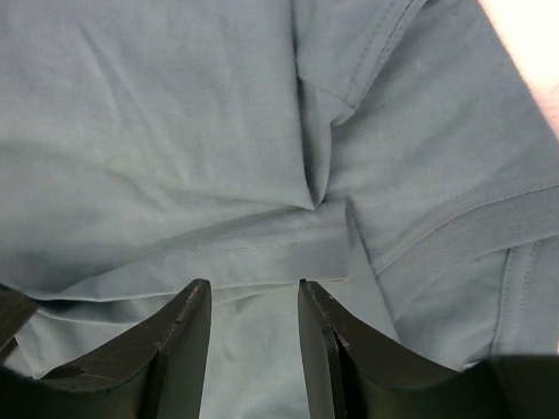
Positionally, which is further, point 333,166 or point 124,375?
point 333,166

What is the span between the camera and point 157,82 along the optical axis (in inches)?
7.59

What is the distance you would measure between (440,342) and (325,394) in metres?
0.139

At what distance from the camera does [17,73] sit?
0.197m

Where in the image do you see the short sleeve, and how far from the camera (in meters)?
(461, 173), 0.195 meters

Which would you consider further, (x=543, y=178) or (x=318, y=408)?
(x=543, y=178)

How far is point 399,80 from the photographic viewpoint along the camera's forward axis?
190 millimetres

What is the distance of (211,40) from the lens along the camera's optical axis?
0.624 ft

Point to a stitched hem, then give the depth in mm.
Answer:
(280, 254), 211 mm

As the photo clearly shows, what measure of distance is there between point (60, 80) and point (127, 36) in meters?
0.036

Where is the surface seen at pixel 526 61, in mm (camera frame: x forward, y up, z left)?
(185, 59, -98)

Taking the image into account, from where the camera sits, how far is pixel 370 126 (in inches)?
7.65

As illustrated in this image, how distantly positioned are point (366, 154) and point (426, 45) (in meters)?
0.049

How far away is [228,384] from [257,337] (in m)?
0.033

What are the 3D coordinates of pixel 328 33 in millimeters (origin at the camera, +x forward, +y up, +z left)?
(172, 66, -18)

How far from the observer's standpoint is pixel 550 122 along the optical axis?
0.189 metres

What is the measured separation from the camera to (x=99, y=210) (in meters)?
0.223

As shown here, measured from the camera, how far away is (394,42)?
0.168 meters
